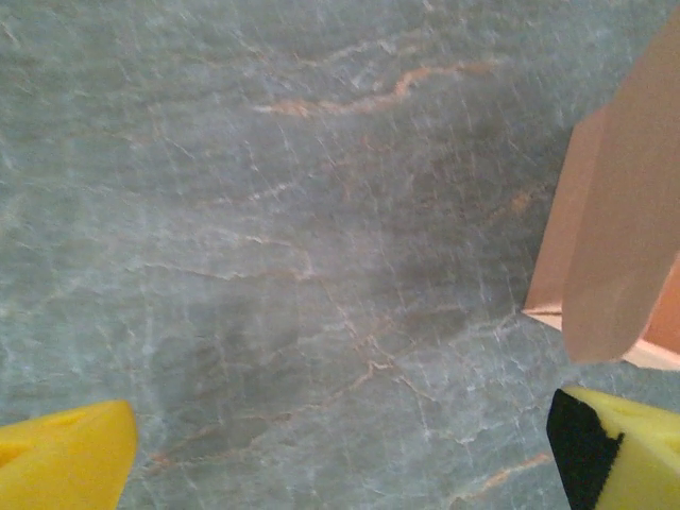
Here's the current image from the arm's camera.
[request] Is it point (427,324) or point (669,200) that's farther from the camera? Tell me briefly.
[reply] My answer is point (427,324).
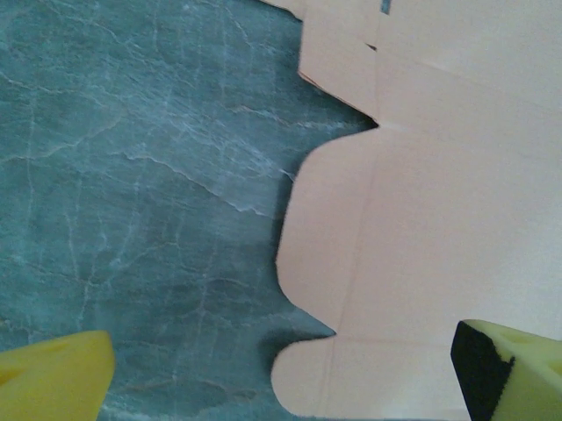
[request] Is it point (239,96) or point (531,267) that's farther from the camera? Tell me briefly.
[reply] My answer is point (531,267).
